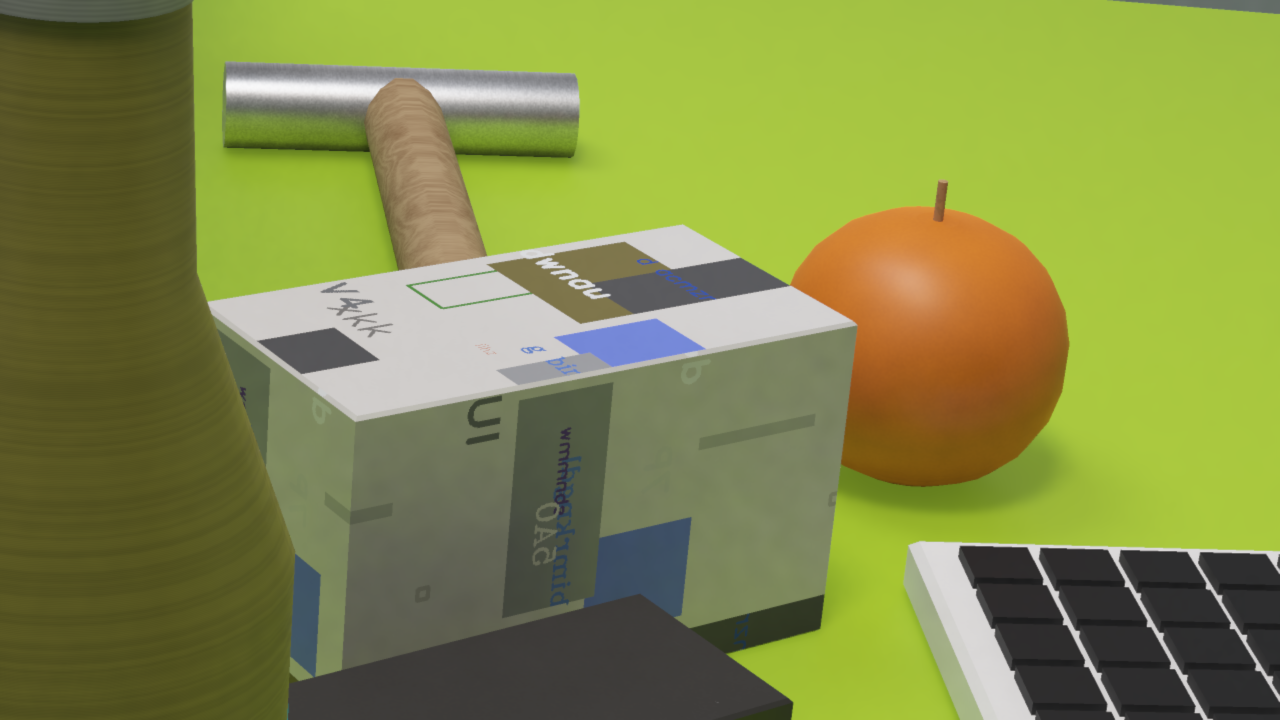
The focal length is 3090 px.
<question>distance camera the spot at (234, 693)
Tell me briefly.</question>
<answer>Maybe 390 millimeters.</answer>
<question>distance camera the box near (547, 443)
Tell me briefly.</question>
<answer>Maybe 630 millimeters.</answer>
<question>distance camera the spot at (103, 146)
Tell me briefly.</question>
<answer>Maybe 365 millimeters.</answer>
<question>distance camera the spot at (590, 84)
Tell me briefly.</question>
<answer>Maybe 1058 millimeters.</answer>
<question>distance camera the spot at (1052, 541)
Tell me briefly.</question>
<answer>Maybe 753 millimeters.</answer>
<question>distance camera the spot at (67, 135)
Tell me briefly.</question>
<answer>Maybe 364 millimeters.</answer>
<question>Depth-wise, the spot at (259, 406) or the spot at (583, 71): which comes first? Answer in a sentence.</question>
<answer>It's the spot at (259, 406).</answer>
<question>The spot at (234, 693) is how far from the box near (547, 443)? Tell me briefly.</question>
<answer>Estimated: 244 millimeters.</answer>
